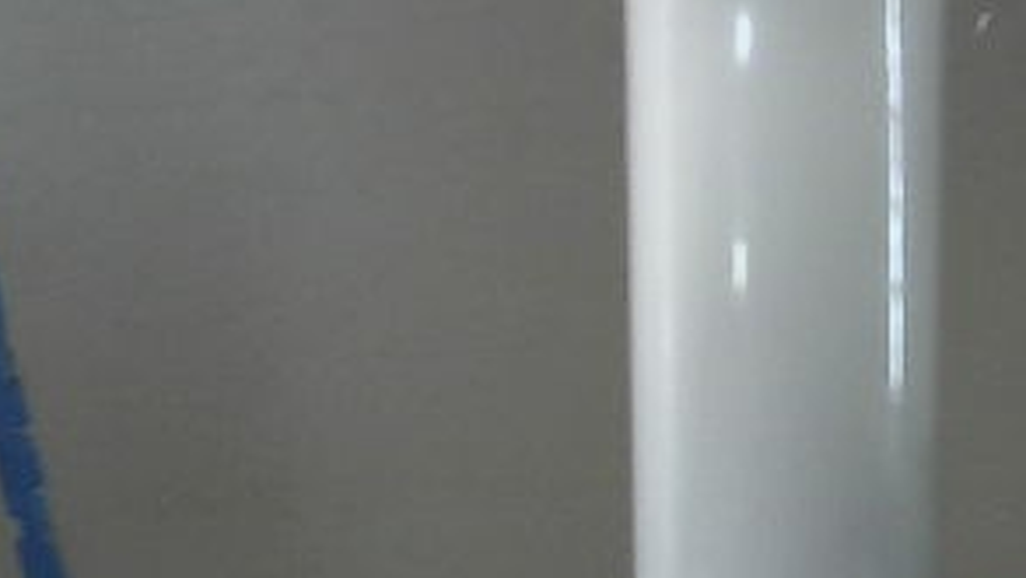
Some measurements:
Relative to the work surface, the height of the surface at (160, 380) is 0.000 m.
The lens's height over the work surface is 0.303 m.
